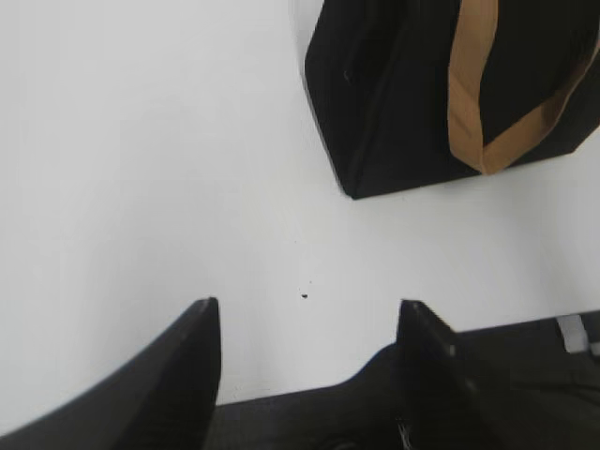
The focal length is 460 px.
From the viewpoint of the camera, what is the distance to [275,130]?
1.421 feet

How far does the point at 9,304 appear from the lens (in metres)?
0.35

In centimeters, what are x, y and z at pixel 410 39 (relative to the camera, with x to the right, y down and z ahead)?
(6.1, -9.8, 26.4)

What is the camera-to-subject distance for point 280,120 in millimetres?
438

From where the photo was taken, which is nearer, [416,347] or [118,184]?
[416,347]

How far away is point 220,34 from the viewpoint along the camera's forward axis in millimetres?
478

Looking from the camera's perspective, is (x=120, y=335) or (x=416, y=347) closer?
(x=416, y=347)

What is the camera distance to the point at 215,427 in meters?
0.33

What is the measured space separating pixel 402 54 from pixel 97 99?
295 mm

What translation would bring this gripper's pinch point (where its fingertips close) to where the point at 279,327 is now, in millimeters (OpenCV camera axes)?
(-20, 58, 240)

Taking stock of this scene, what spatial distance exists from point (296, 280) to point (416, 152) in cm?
14.0

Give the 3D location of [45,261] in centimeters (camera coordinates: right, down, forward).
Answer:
(-20.3, 3.9, 36.5)

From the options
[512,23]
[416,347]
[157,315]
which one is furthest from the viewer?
[157,315]

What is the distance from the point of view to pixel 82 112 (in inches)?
16.69

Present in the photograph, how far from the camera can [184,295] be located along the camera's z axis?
1.196 ft

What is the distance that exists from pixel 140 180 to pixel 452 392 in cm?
36.5

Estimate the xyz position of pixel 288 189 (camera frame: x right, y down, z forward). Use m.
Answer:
(-0.013, -0.020, 0.408)

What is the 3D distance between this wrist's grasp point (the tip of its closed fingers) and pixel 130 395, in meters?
0.05

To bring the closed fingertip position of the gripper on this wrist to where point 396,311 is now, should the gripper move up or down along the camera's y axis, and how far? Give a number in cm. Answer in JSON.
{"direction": "down", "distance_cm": 4.9}

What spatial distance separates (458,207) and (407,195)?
47mm

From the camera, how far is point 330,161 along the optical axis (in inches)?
16.79

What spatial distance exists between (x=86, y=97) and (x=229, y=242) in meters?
0.20

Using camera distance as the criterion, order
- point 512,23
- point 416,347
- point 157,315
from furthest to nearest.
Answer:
point 157,315, point 512,23, point 416,347

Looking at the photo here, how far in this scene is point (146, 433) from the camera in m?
0.07

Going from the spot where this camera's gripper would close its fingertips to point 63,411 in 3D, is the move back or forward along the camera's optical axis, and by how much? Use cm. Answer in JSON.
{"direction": "back", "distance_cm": 4.9}

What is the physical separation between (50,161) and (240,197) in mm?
166
